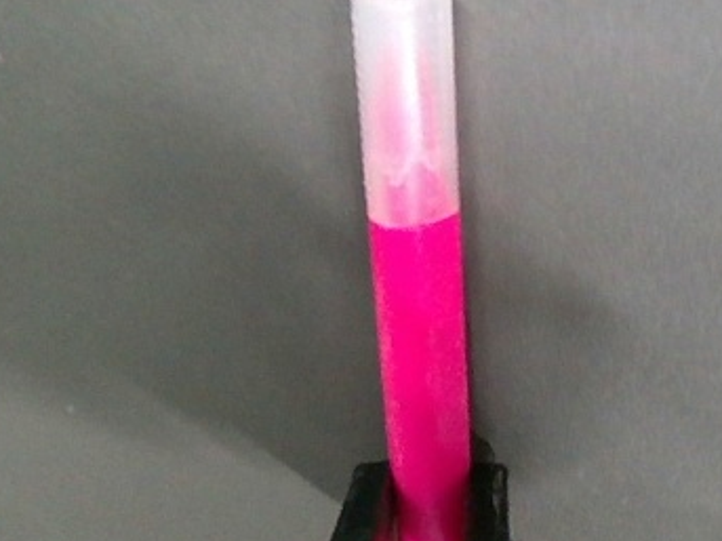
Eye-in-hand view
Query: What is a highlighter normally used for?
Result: Marking important text
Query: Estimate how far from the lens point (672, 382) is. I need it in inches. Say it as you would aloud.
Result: six inches
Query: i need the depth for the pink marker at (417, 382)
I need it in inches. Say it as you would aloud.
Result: five inches
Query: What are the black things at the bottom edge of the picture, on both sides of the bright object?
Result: They look like the fingers of your gripper.
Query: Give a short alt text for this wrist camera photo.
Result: Pink pen-like object between black gripper fingers
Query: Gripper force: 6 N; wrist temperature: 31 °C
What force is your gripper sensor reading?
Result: Your gripper force sensor is reading 6 N.
